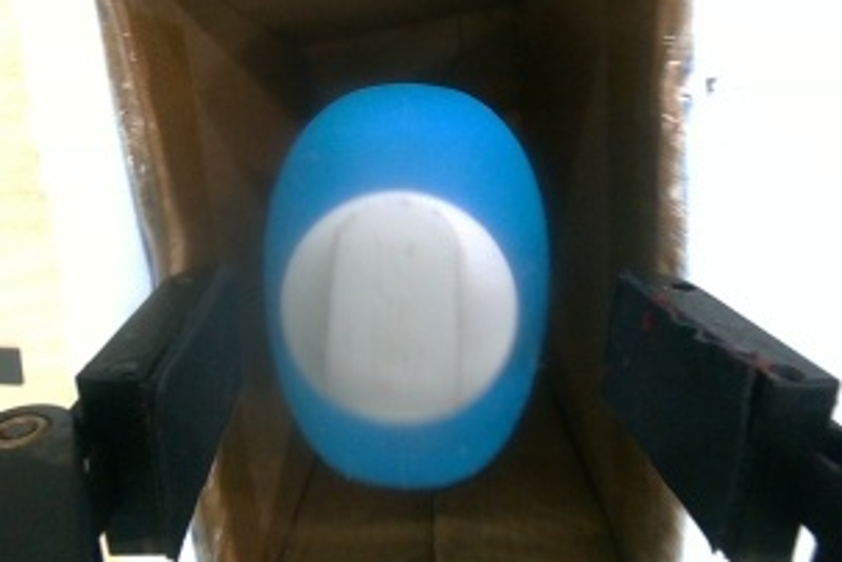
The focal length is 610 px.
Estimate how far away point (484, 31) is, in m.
0.244
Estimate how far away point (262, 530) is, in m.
0.153
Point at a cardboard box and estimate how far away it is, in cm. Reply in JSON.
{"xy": [265, 20], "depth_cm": 18.8}
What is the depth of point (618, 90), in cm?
12.3
